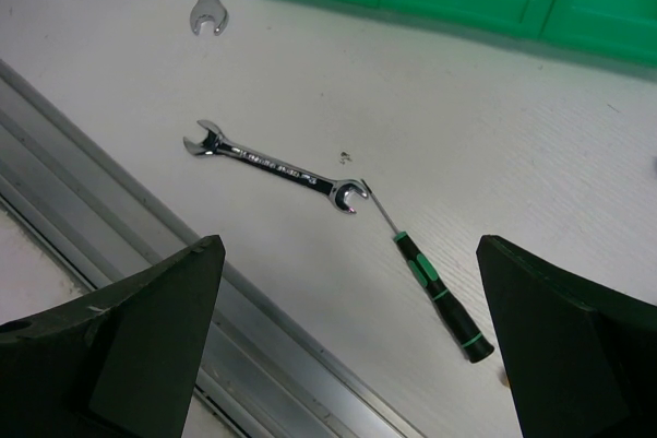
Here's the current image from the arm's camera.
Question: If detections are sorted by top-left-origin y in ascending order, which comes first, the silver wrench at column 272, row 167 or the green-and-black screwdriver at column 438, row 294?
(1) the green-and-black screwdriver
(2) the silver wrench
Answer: (2)

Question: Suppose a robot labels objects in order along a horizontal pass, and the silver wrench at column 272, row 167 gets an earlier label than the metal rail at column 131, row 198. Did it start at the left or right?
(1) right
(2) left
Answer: (1)

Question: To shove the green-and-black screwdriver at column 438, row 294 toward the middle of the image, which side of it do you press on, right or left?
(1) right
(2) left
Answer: (1)

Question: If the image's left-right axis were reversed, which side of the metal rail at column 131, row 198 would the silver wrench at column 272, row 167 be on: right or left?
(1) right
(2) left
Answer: (2)

